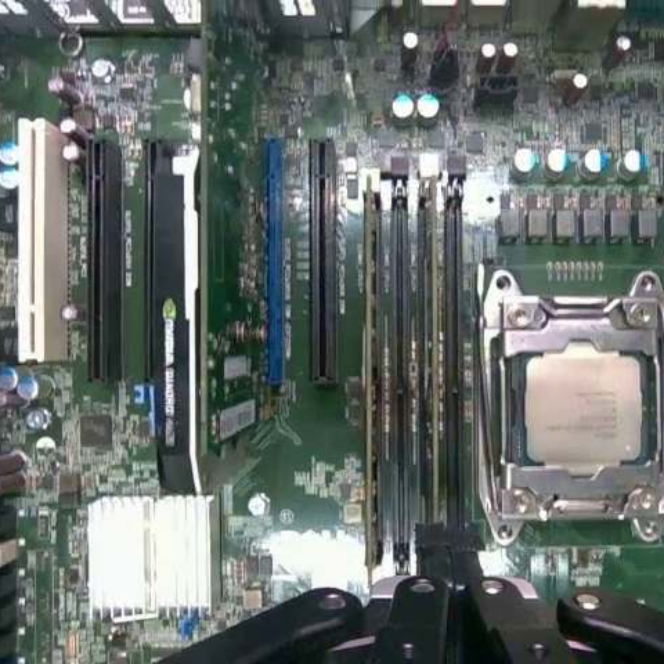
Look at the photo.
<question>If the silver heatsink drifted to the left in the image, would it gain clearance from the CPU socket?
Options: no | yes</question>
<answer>yes</answer>
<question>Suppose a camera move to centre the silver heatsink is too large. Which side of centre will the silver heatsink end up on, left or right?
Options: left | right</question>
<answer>right</answer>
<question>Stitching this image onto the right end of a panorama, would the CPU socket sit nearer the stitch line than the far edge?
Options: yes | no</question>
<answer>no</answer>
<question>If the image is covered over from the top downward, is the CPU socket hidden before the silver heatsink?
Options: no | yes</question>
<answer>yes</answer>
